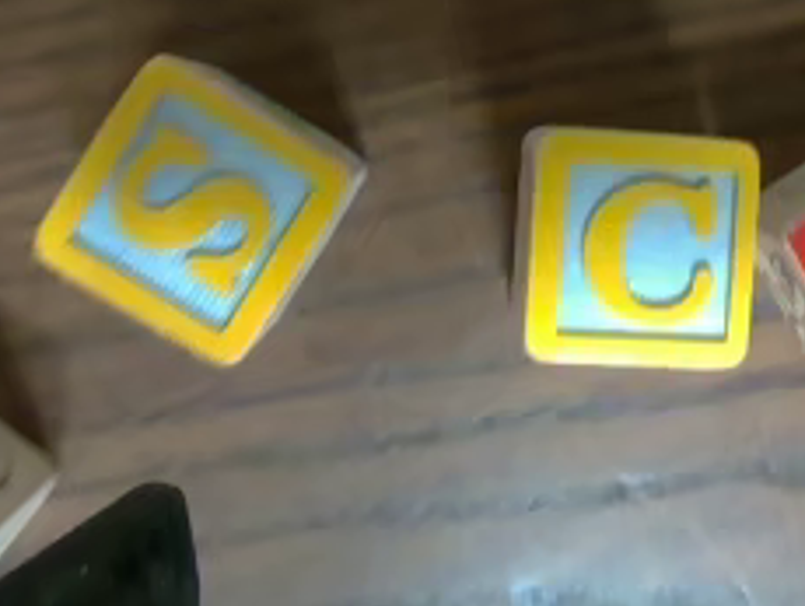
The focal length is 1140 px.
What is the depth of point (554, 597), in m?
0.179
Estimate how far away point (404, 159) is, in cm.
17.5
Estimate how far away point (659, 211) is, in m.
0.148
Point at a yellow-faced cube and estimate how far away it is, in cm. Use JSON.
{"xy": [211, 187], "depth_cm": 14.3}
